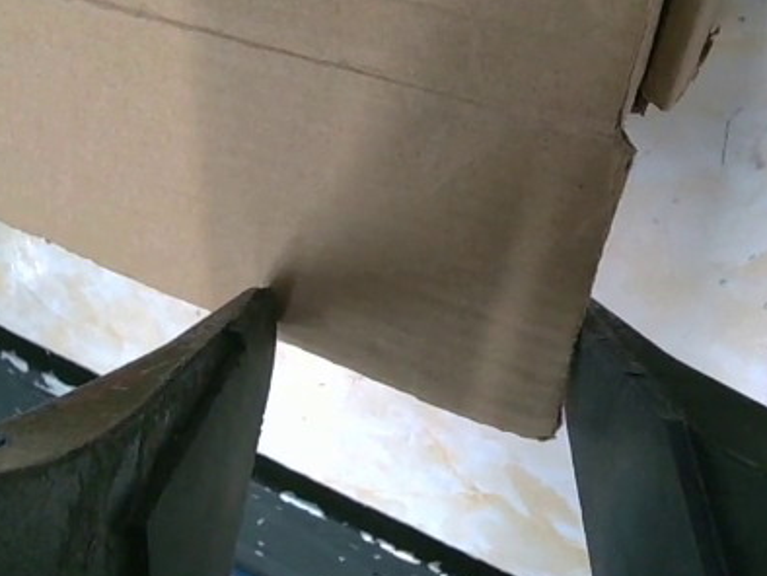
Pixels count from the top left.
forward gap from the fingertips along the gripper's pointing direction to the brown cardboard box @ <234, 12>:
2.7 centimetres
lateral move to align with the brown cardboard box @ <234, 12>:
left: 2.9 centimetres
